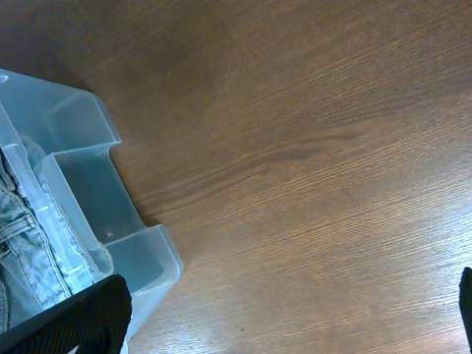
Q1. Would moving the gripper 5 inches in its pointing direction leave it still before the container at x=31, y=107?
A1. Yes

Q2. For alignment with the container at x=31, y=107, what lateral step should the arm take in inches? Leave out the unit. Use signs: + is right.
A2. -10.2

